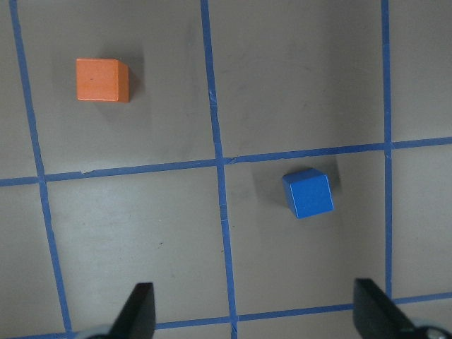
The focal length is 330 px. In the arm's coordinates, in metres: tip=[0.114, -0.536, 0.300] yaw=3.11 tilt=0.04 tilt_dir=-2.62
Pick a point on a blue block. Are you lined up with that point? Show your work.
Blue block: pixel (306, 187)
Spot straight below the gripper: (229, 191)
Error right in the image ≈ 0.096 m
Error up in the image ≈ 0.011 m
Image right, in the arm's axes = (cos(yaw), sin(yaw)) = (cos(3.11), sin(3.11)) = (-1.000, 0.032)
Image up, in the arm's axes = (-sin(yaw), cos(yaw)) = (-0.032, -1.000)
Move = error right × image right + error up × image up = 0.096 × (-1.000, 0.032) + 0.011 × (-0.032, -1.000) = (-0.096, -0.008) m
Goal = tip + move = (0.114, -0.536) + (-0.096, -0.008) = (0.018, -0.544) m
Distance to move = √((-0.096)² + (-0.008)²) = 0.096 m
Lined up (within 0.02 m)? 0.096 ≥ 0.02, so no
